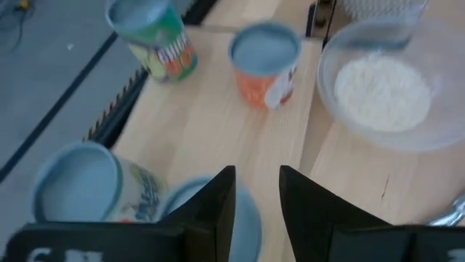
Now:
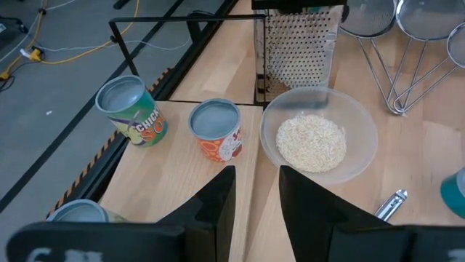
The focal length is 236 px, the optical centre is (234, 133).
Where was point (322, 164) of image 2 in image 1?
[394, 124]
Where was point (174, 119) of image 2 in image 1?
[205, 52]
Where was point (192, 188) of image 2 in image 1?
[227, 139]
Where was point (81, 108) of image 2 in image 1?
[101, 45]
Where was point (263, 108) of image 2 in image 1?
[322, 43]
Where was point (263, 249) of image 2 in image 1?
hidden
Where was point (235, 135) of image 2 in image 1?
[290, 73]
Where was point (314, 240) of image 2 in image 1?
on the gripper
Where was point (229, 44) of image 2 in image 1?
out of view
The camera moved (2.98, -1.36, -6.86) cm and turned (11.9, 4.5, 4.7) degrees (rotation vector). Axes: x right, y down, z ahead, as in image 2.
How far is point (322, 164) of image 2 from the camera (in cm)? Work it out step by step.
In image 1: (394, 124)
Lens distortion: small
Corrected for the turn = (394, 124) rotated by (-11.9, -4.5, -4.7) degrees = (370, 161)
Shift in x = 370 - 322 = 48 px
Pixels from centre = 370 - 234 = 136 px
Depth = (focal length * move right - pixels from centre * move ahead) / shift = (236 * 2.98 - 136 * (-6.86)) / 48 = (703.28 - (-932.96)) / 48 = 1636.24 / 48 = 34.1 cm
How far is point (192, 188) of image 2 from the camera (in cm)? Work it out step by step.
In image 1: (227, 139)
Lens distortion: small
Corrected for the turn = (227, 139) rotated by (-11.9, -4.5, -4.7) degrees = (210, 191)
Shift in x = 210 - 192 = 18 px
Pixels from centre = 210 - 234 = -24 px
Depth = (focal length * move right - pixels from centre * move ahead) / shift = (236 * 2.98 - (-24) * (-6.86)) / 18 = (703.28 - 164.64) / 18 = 538.64 / 18 = 29.9 cm
